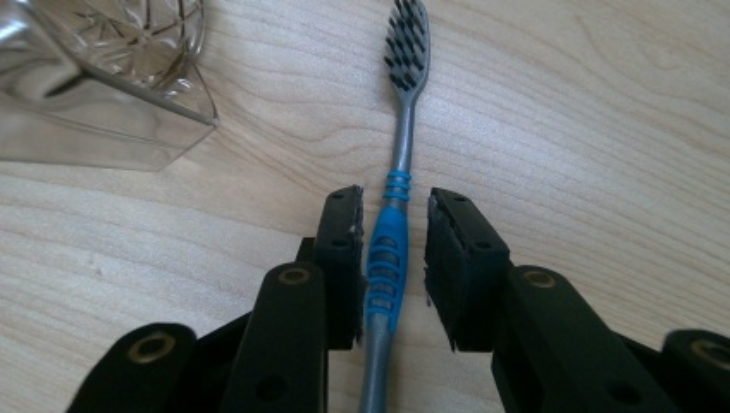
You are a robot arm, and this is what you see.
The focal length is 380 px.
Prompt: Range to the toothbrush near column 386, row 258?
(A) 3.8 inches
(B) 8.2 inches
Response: (A) 3.8 inches

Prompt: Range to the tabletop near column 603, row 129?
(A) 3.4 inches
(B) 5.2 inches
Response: (B) 5.2 inches

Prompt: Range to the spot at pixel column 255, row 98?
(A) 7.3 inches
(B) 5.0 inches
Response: (B) 5.0 inches

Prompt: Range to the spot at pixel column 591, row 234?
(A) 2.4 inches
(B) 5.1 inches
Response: (B) 5.1 inches

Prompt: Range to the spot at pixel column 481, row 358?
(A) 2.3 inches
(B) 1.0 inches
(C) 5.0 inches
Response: (C) 5.0 inches

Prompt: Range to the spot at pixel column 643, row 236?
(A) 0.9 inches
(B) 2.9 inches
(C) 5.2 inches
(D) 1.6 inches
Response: (C) 5.2 inches

